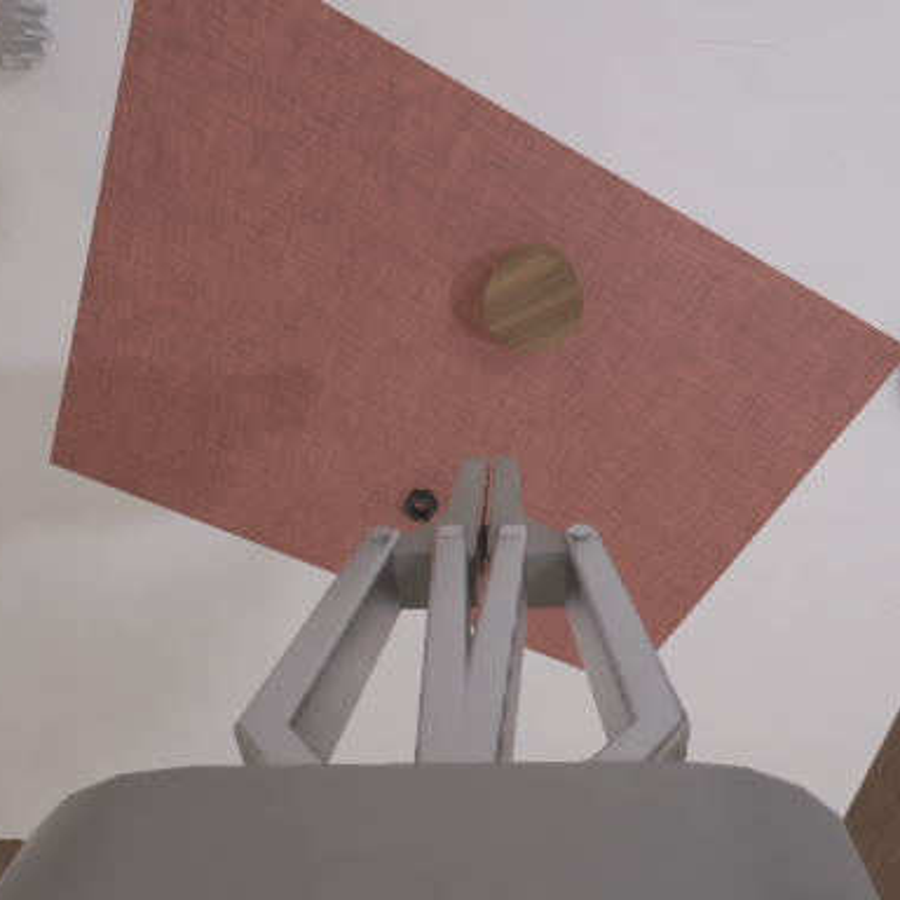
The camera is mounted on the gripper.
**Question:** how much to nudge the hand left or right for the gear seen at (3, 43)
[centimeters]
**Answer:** Left 18.8 cm.

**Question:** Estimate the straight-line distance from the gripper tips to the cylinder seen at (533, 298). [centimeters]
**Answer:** 12.1 cm.

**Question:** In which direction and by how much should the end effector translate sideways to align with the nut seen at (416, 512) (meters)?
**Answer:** Left 0.051 m.

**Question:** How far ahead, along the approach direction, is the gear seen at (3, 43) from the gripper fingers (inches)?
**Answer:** 5.3 in.

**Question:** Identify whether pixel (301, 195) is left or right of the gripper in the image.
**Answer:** Left.

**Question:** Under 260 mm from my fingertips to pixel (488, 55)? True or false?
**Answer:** True.

